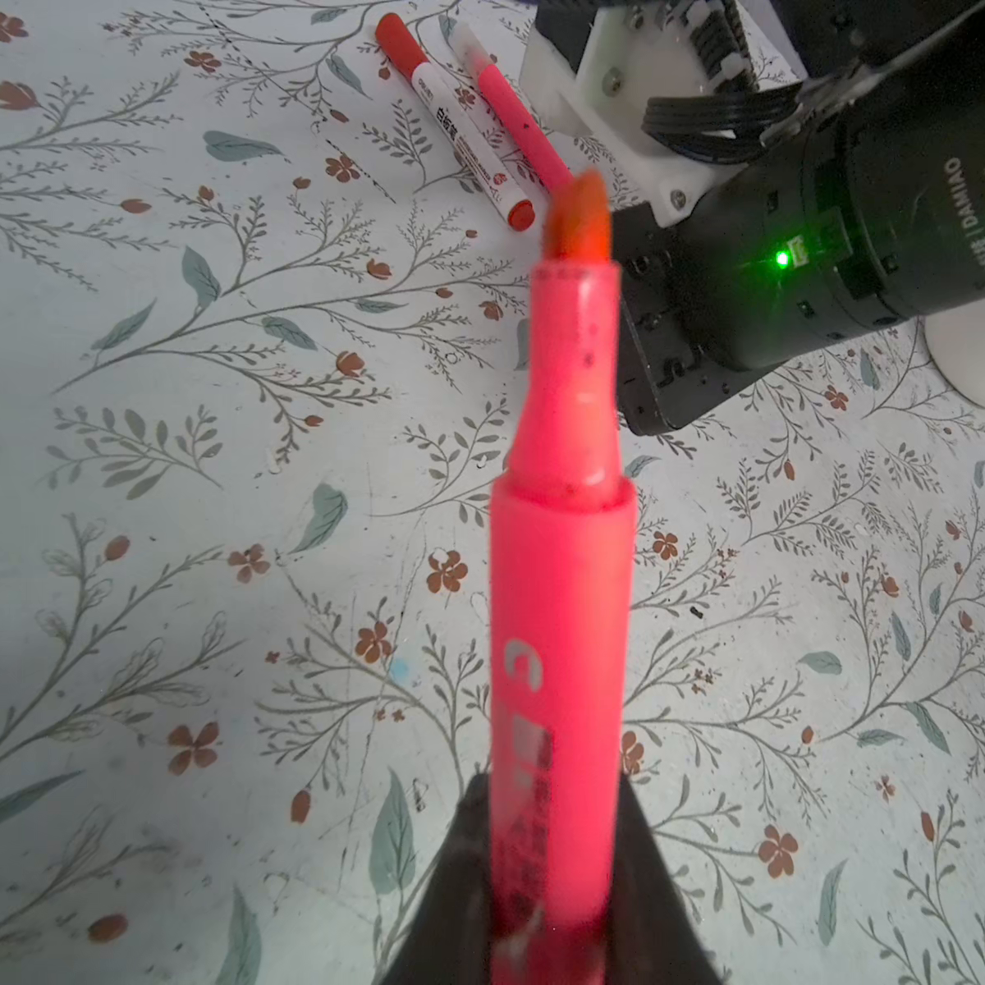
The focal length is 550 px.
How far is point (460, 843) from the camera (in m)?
0.074
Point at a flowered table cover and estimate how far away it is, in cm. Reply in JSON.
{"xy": [164, 422], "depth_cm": 20.0}
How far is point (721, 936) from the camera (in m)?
0.201
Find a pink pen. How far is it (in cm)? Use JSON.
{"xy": [579, 662], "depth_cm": 5.6}
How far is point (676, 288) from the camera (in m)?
0.181
